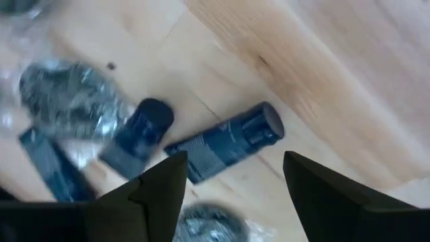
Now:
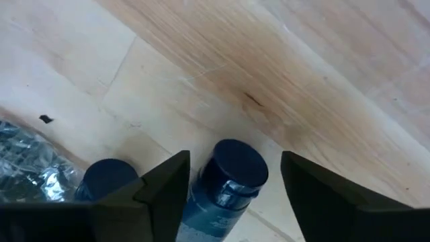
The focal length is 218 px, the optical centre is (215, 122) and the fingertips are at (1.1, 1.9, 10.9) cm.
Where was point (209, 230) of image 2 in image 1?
[225, 157]
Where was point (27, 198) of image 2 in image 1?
[87, 126]
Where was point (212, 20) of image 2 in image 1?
[242, 1]
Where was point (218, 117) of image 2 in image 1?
[238, 73]
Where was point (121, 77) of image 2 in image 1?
[171, 38]
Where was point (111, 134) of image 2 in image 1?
[158, 80]
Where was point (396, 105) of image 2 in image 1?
[365, 74]
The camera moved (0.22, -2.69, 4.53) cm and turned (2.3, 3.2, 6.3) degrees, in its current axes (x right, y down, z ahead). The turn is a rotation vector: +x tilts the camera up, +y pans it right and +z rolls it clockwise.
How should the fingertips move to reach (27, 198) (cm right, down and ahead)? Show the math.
Match in image 1: (87, 126)
Lens distortion: small
Without the rotation = (87, 126) rotated by (-2.3, -3.2, -6.3) degrees = (71, 150)
Disparity in y = 150 - 198 = -48 px
Pixels from centre = 150 - 122 = 28 px
Depth = (focal length * move down - pixels from centre * move ahead) / disparity = (218 * (-2.69) - 28 * 4.53) / (-48) = (-586.42 - 126.84) / (-48) = -713.26 / (-48) = 14.9 cm
Right of the camera ≈ -13.0 cm
Down from the camera ≈ 5.3 cm
Offset = (right, down, depth) - fingertips = (-13.0, 5.3, 14.9) - (1.1, 1.9, 10.9) = (-14.1, 3.4, 4.0) cm
Between the fingers? no
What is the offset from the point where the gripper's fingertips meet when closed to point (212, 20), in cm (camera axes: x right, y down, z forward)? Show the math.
Match in image 1: (242, 1)
Lens distortion: small
Without the rotation = (242, 1) rotated by (-2.3, -3.2, -6.3) degrees = (217, 11)
Disparity in y = 11 - 20 = -9 px, too small to triangulate
Depth ≈ 9.8 cm
Right of the camera = (x - centre x) * depth / focal length = (212 - 215) * 9.8 / 218 = -0.1 cm
Down from the camera = (y - centre y) * depth / focal length = (20 - 122) * 9.8 / 218 = -4.6 cm
Offset = (right, down, depth) - fingertips = (-0.1, -4.6, 9.8) - (1.1, 1.9, 10.9) = (-1.2, -6.5, -1.1) cm
Between the fingers? no
